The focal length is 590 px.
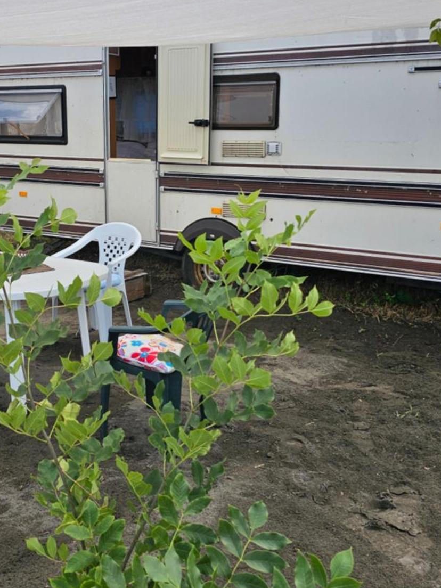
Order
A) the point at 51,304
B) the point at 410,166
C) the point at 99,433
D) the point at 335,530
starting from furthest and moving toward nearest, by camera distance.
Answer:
the point at 410,166 → the point at 51,304 → the point at 99,433 → the point at 335,530

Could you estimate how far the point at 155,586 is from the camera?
4.44ft

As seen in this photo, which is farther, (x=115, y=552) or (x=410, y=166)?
(x=410, y=166)

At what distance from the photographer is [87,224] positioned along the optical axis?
5.66 metres

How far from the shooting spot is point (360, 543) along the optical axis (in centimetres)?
248

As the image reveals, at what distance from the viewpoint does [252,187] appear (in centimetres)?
493

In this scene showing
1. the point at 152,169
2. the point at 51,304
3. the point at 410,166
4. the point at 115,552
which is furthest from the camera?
the point at 152,169

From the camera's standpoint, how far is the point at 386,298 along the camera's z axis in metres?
5.25

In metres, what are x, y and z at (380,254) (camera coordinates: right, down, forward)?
(1.21, -0.32, 4.68)

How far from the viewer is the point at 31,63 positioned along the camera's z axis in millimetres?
5491

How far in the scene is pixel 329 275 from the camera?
558 cm

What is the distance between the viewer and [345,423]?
342 centimetres

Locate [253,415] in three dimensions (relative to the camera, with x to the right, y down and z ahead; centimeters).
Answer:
(7, 27, 143)

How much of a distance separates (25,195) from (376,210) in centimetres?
345

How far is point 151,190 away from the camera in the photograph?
5.29 metres

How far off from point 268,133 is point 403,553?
327 centimetres

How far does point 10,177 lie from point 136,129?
158 cm

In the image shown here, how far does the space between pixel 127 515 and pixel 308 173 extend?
10.2ft

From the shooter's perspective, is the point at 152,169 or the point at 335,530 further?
the point at 152,169

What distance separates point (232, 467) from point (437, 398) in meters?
1.54

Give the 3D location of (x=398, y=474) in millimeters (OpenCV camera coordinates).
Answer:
(810, 816, 2981)

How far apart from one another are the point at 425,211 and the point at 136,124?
3.62m

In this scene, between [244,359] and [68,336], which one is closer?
[244,359]
